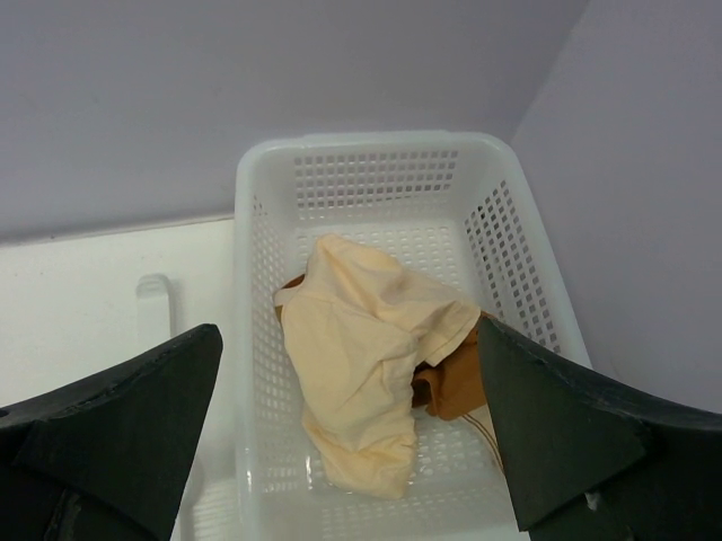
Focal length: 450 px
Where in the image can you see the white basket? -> (372, 180)
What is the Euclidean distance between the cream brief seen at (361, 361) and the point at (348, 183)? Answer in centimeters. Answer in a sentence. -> The cream brief seen at (361, 361) and the point at (348, 183) are 20 cm apart.
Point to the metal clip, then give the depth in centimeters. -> I'd need a view that shows the metal clip, and this one doesn't.
